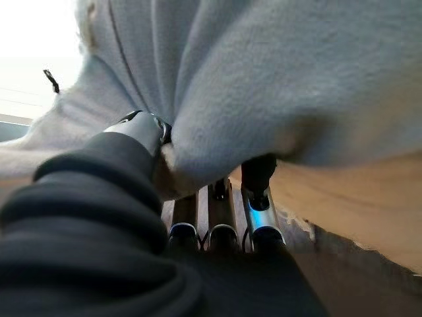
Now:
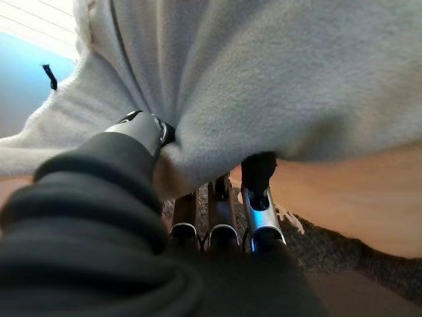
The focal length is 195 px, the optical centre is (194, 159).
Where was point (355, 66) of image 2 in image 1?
moved
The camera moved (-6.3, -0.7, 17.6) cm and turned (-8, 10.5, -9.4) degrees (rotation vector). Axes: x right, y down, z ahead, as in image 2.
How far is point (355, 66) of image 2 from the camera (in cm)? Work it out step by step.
Same point in image 1: it moved, so can't triangulate
Estimated depth ≈ 6.3 cm
